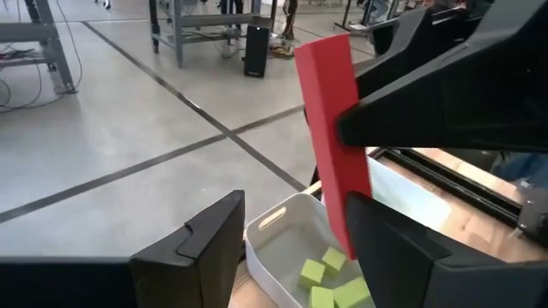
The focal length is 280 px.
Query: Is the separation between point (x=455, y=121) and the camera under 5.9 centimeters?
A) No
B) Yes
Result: A
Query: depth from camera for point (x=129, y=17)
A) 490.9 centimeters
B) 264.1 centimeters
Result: A
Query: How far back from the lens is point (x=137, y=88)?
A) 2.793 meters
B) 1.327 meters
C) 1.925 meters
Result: A
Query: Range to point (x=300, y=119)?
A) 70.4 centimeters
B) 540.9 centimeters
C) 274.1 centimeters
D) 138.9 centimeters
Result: C
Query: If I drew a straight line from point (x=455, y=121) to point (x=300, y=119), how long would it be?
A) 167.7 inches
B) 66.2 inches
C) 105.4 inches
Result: C
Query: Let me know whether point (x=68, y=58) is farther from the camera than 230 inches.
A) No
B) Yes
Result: A
